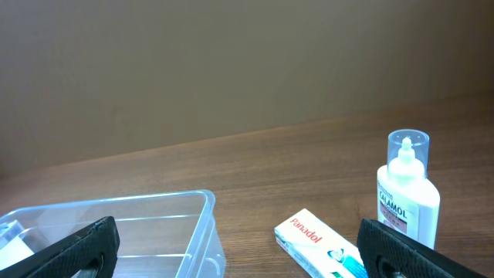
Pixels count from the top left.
Measured from the fingertips, the bottle is 18 cm away.
